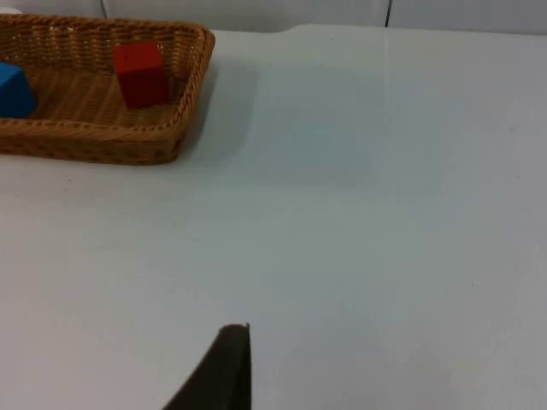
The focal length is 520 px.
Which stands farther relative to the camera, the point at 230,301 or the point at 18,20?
the point at 18,20

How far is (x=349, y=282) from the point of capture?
0.452m

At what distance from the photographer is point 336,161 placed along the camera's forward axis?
1.798ft

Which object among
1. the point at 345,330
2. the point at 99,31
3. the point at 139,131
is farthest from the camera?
the point at 99,31

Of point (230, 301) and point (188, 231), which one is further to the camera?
point (188, 231)

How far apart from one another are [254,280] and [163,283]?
0.257 ft

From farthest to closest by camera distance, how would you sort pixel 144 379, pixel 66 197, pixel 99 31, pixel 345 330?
pixel 99 31
pixel 66 197
pixel 345 330
pixel 144 379

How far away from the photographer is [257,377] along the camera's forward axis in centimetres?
39.7

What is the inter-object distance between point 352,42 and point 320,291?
1.285 feet

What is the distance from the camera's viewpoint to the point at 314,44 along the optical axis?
2.265ft

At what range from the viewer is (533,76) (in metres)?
0.642

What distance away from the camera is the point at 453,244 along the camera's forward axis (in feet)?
1.568

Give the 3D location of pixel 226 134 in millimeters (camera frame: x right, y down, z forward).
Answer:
(-51, -95, 577)

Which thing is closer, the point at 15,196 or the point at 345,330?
the point at 345,330

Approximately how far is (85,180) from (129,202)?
5.8 cm

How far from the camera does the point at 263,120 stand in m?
0.593

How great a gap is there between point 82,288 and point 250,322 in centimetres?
14.9

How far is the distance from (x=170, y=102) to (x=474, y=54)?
0.391 m

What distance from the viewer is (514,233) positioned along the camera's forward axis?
486mm

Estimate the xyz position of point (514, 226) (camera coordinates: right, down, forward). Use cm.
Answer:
(22.6, 0.7, 49.1)

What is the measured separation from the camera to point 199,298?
442 millimetres

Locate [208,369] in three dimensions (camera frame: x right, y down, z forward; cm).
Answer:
(-1.2, 2.7, 9.4)

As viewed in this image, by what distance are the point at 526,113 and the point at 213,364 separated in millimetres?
603
